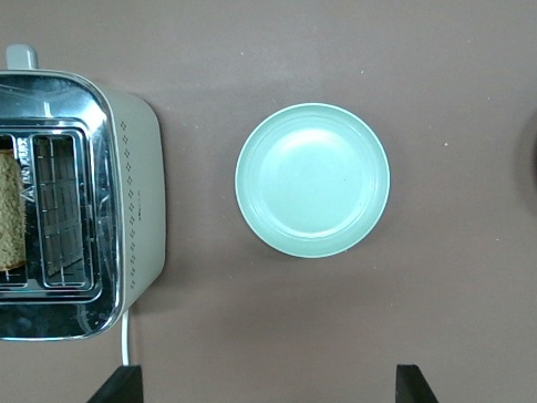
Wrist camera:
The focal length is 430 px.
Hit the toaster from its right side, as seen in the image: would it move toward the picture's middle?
No.
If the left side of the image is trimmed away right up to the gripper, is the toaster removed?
Yes.
